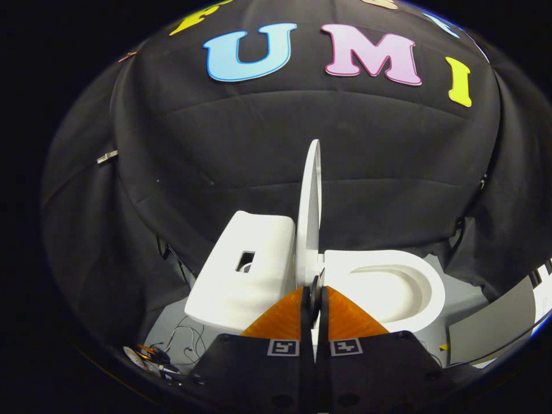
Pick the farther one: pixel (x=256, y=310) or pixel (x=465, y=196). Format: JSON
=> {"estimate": "pixel (x=465, y=196)"}
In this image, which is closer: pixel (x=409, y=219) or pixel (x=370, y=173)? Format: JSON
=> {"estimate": "pixel (x=370, y=173)"}
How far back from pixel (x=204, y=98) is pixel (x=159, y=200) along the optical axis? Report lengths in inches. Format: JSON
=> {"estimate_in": 9.9}
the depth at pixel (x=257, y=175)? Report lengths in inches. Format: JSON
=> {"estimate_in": 27.9}
